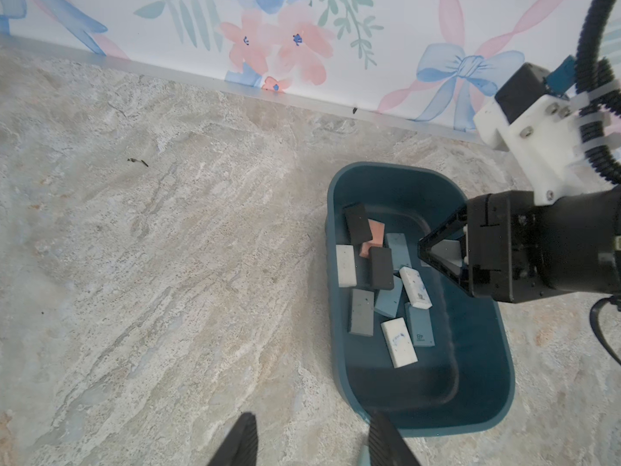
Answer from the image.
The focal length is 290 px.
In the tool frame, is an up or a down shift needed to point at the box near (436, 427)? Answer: down
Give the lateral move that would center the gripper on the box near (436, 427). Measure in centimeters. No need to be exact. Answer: 9 right
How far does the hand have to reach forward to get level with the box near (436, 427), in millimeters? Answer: 84
